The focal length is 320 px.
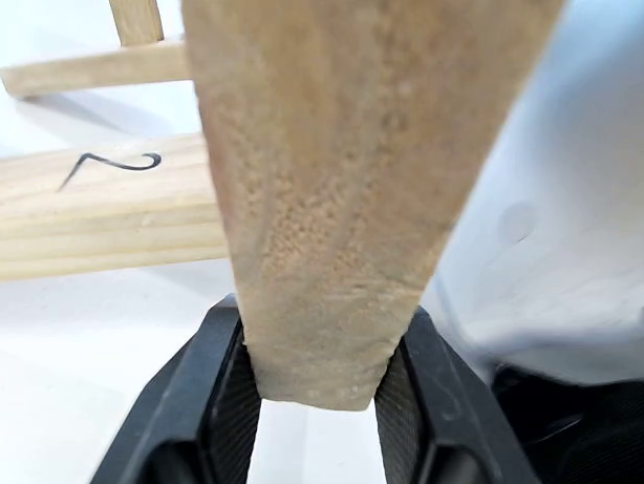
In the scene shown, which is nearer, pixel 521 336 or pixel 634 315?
pixel 634 315

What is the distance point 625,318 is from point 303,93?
146 millimetres

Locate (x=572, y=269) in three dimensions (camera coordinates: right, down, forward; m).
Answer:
(0.105, 0.012, 0.132)

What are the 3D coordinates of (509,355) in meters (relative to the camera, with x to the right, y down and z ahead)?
(0.100, 0.061, 0.166)

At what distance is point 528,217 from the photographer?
0.501 feet

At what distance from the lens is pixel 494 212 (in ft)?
0.56

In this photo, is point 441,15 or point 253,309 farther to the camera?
point 253,309

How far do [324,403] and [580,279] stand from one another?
0.12 m

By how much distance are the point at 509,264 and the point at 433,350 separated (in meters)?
0.12

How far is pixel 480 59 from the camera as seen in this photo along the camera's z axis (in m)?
0.04

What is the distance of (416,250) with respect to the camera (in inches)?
1.98

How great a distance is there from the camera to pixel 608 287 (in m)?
0.12

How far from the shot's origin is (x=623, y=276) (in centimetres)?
11.6

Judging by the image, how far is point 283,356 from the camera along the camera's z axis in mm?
64

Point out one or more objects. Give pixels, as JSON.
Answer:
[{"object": "leg", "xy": [94, 222]}]

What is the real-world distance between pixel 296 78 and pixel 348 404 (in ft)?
0.23

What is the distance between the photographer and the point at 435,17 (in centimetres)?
3.4

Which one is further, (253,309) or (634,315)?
(634,315)
